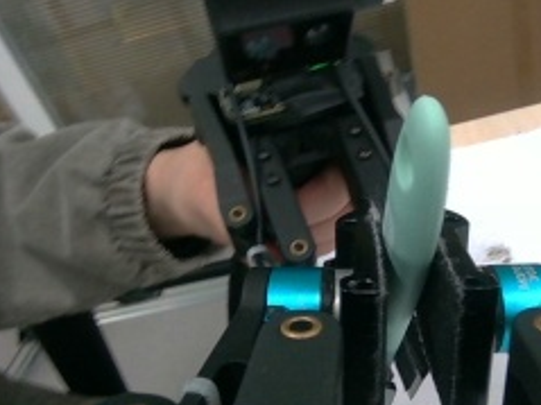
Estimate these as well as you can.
**Question:** How far apart are the spot at x=182, y=41 and the spot at x=127, y=236 in real space, point to point? Use a full sentence.
**Answer:** The distance of the spot at x=182, y=41 from the spot at x=127, y=236 is about 2.11 m.

**Question:** Say how far the spot at x=514, y=145 is from the spot at x=71, y=105. Use a full sentence.
**Answer:** In the real scene, the spot at x=514, y=145 and the spot at x=71, y=105 are separated by 2.33 m, point to point.

**Question:** Give me the range from the camera to the spot at x=71, y=105. Use a full sentence.
**Answer:** From the lens, the spot at x=71, y=105 is about 2.45 m away.

**Question:** Estimate the true distance between the spot at x=125, y=73 and the spot at x=134, y=247. Use a full sentence.
**Answer:** The 3D distance between the spot at x=125, y=73 and the spot at x=134, y=247 comes to 2.20 m.

**Question:** I'd like the distance from the camera to the spot at x=173, y=1. Use a full sentence.
**Answer:** The range from the camera to the spot at x=173, y=1 is 2.20 m.

**Question:** Could you estimate how far the spot at x=134, y=247 is from the camera? Use a full sentence.
**Answer:** The spot at x=134, y=247 sits 0.32 m from the camera.

**Question:** From where the camera is, is the spot at x=182, y=41 the more distant one compared to the spot at x=514, y=145? Write 1 for yes and 0 for no.
**Answer:** 1

